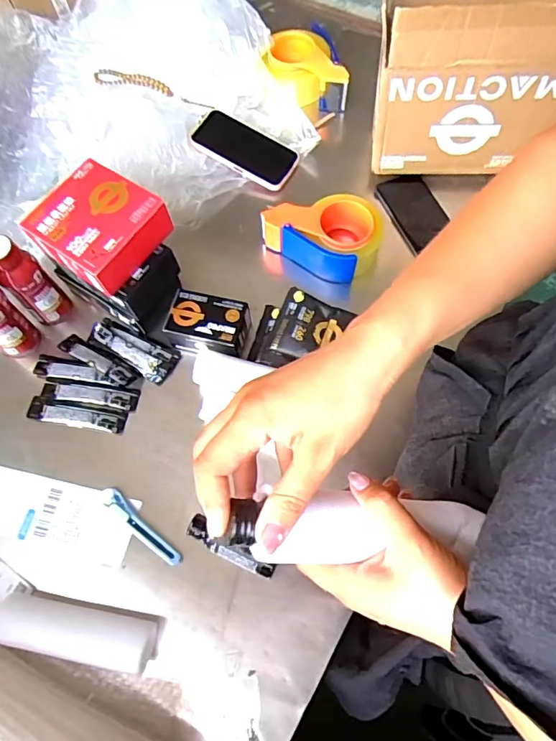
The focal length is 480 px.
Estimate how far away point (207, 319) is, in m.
0.619
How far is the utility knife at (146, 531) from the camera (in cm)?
57.5
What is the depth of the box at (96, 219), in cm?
58.3
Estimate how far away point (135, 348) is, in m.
0.657
